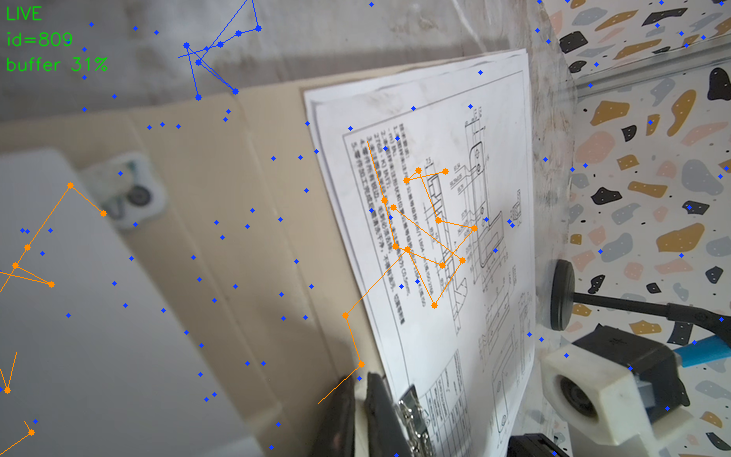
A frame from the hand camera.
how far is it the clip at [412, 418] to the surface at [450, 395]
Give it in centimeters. The straight-line distance between the clip at [412, 418] and the surface at [450, 395] is 4.1cm.
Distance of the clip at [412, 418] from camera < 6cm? No
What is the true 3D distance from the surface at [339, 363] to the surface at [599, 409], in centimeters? The vector from the surface at [339, 363] to the surface at [599, 409] has a length of 11.6cm.
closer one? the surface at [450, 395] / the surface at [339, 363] In the depth comparison of the surface at [450, 395] and the surface at [339, 363], the closer one is the surface at [339, 363].
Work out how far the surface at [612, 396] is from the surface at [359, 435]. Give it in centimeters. As the crow flies, the surface at [612, 396] to the surface at [359, 435] is 10.5cm.
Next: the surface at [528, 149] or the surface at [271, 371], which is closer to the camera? Comparing the surface at [528, 149] and the surface at [271, 371], the smaller distance from the camera belongs to the surface at [271, 371].
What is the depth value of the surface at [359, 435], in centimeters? The camera is separated from the surface at [359, 435] by 9.6cm.
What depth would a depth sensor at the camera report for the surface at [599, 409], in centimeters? Judging by eye, the surface at [599, 409] is 11.2cm from the camera.
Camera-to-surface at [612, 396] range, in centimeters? The depth at the surface at [612, 396] is 10.8cm.
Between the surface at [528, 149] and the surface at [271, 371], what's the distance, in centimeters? The direct distance between the surface at [528, 149] and the surface at [271, 371] works out to 28.7cm.
